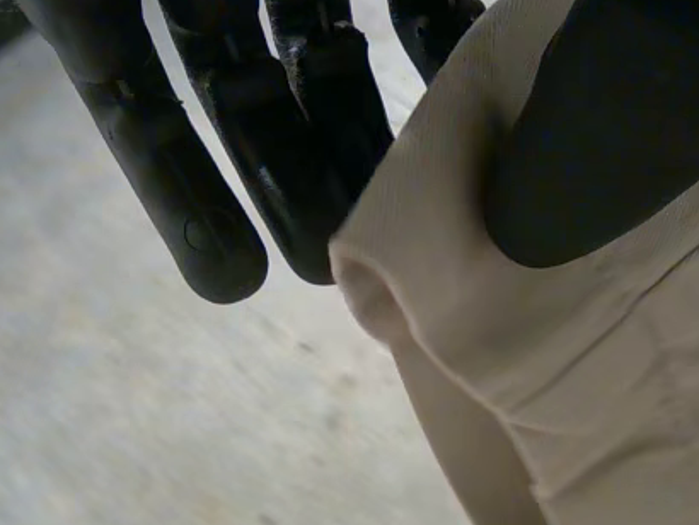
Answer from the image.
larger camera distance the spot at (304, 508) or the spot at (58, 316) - The spot at (58, 316).
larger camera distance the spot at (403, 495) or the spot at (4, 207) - The spot at (4, 207).
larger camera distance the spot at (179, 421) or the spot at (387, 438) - The spot at (179, 421).
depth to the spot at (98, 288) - 32.3 inches.
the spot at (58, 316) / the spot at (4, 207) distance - 10.1 inches.
